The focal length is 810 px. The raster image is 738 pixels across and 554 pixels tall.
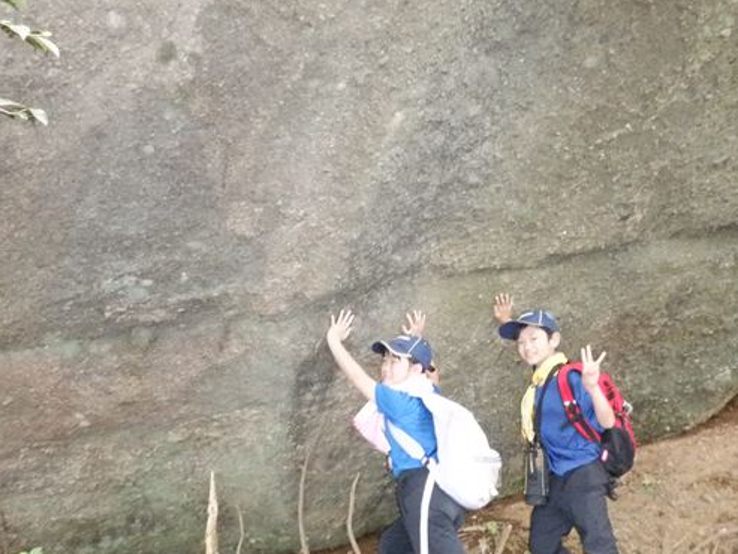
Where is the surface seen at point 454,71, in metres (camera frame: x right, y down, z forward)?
(0.38, -0.92, 3.65)

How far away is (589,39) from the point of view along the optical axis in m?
3.81

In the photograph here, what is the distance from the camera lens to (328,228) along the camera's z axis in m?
3.73

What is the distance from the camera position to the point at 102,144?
332 centimetres

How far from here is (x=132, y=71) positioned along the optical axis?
3245mm

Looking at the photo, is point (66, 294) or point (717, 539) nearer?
point (66, 294)

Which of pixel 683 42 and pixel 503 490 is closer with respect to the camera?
pixel 683 42

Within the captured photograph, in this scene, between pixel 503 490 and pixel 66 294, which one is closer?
pixel 66 294

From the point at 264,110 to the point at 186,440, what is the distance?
5.26 feet

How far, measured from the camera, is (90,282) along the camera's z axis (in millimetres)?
3505

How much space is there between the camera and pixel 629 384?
4689 millimetres

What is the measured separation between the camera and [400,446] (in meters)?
3.37

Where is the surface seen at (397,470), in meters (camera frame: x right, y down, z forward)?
(0.12, 0.81, 3.42)

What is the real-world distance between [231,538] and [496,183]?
220cm

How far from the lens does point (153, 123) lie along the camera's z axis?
335cm

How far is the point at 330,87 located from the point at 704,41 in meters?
1.88

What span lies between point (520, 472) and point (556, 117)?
79.2 inches

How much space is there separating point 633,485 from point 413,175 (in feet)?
7.27

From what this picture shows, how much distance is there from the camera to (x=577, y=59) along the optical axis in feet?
12.6

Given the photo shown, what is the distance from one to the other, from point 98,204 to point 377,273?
131 cm

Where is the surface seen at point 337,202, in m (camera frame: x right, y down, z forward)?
(-0.14, -0.34, 3.70)
